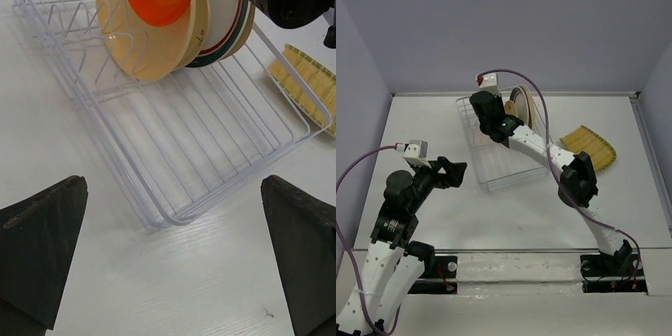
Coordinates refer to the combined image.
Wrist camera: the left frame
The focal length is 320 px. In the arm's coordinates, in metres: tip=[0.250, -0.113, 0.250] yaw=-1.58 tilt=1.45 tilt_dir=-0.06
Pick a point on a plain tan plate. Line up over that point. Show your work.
Plain tan plate: at (143, 42)
Spot straight below the gripper: (95, 271)
Offset right in the picture ≈ 0.013 m
Offset up in the picture ≈ 0.278 m
Picture right, in the arm's axes = (cos(yaw), sin(yaw)) = (cos(-1.58), sin(-1.58)) = (-0.009, -1.000)
Picture up, in the arm's axes = (-sin(yaw), cos(yaw)) = (1.000, -0.009)
Move = offset right × picture right + offset up × picture up = 0.013 × (-0.009, -1.000) + 0.278 × (1.000, -0.009) = (0.278, -0.016) m
Goal = tip + move = (0.250, -0.113) + (0.278, -0.016) = (0.528, -0.129) m
Length of the move = √(0.278² + (-0.016)²) = 0.278 m
Lined up already (within 0.02 m)? 0.278 ≥ 0.02, so no
